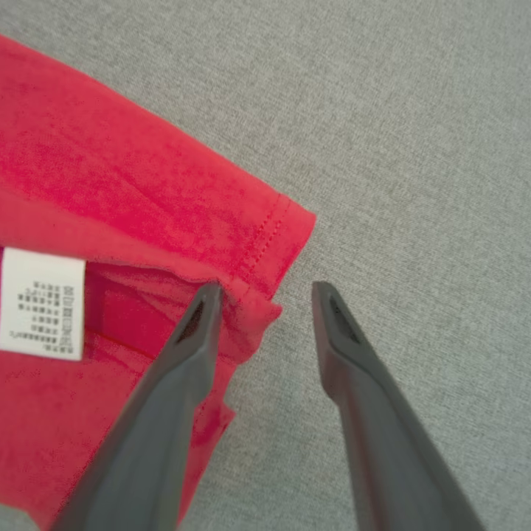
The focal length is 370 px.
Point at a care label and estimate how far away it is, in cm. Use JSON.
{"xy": [40, 302], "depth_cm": 12.3}
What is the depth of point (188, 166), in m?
0.14
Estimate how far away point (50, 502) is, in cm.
12.3
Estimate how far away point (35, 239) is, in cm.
12.7
